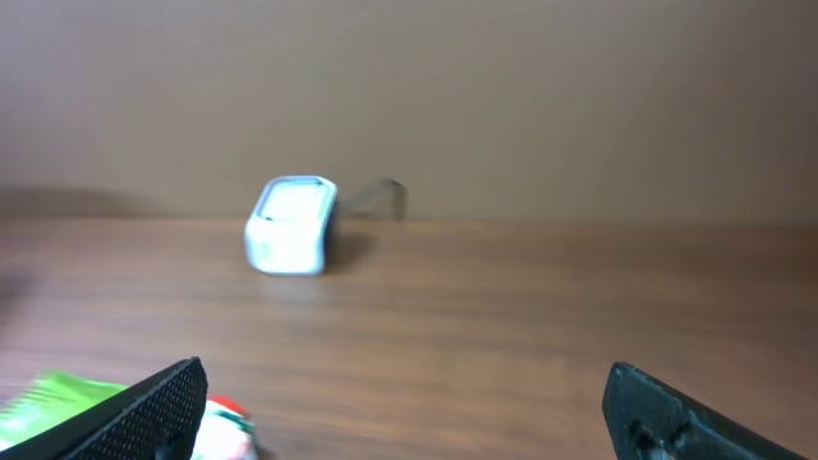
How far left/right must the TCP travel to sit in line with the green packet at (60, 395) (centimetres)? 27.5 cm to the left
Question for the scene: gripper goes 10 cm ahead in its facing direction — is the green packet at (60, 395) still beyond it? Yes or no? Yes
